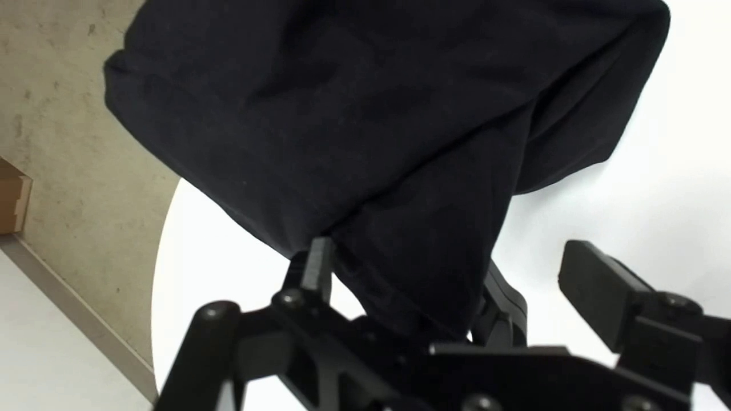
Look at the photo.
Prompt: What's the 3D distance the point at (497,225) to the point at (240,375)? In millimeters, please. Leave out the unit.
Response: 114

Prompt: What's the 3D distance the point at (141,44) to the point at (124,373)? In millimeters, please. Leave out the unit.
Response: 1710

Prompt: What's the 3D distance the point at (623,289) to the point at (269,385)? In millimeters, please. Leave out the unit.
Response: 507

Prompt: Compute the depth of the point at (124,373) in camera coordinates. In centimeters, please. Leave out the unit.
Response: 154

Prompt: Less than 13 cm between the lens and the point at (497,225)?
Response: no

